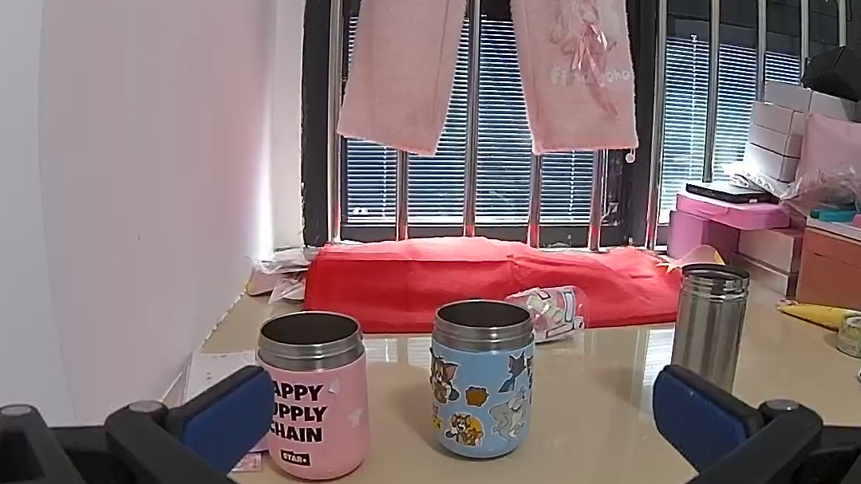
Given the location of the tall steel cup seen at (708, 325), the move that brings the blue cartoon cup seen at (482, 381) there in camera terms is 19 cm to the right, 3 cm up and 4 cm forward.
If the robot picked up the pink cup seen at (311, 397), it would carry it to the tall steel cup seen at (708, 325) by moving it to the right in the frame.
